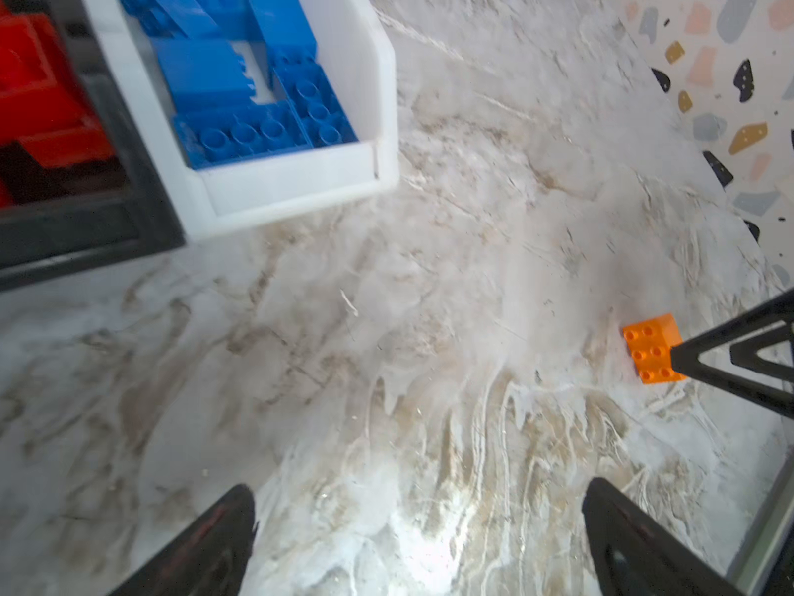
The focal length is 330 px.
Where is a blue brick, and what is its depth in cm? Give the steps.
Pixel: (203, 69)
Opposite edges: (200, 39), (209, 107)
Size in the image = sqrt((209 - 200)**2 + (107 - 39)**2) = 69 px
Real size ~ 3.6 cm
Distance from the camera = focal length * real size / size in the image = 330 * 3.6 / 69 = 17.2 cm
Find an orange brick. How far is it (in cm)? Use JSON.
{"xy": [650, 336], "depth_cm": 26.6}
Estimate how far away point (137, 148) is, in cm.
13.4
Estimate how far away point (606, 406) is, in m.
0.261
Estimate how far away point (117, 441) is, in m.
0.156
